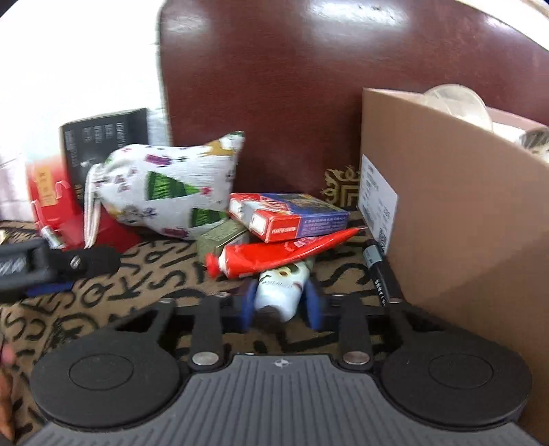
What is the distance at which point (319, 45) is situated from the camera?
0.611 feet

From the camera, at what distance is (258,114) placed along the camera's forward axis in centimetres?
22.1

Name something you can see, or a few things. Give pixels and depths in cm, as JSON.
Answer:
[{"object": "black marker", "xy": [383, 274], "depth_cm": 15.4}, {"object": "red tube", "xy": [274, 256], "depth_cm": 15.7}, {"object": "cardboard box", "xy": [463, 213], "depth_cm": 8.3}, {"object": "white tube", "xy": [280, 292], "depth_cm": 12.7}, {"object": "dark brown panel", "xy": [308, 102], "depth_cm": 21.3}, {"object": "green box", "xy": [219, 238], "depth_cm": 18.5}]

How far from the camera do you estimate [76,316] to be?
137 millimetres

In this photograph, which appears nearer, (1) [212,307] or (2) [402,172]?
(1) [212,307]

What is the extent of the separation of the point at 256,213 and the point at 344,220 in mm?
81

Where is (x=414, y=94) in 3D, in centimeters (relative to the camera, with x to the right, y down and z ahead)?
(11.9, -11.3, 18.6)

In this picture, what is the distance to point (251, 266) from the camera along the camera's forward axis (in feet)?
0.473

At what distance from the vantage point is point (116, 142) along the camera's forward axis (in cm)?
20.4

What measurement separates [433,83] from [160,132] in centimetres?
28.5

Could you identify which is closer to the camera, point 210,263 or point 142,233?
point 210,263

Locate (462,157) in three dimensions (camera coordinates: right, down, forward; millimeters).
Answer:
(70, -25, 79)

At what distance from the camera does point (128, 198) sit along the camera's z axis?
178 mm

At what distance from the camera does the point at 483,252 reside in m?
0.070

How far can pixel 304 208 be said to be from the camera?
208mm

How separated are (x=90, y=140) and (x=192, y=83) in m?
0.123

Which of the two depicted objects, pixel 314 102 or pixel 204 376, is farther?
pixel 314 102

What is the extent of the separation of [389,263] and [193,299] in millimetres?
135
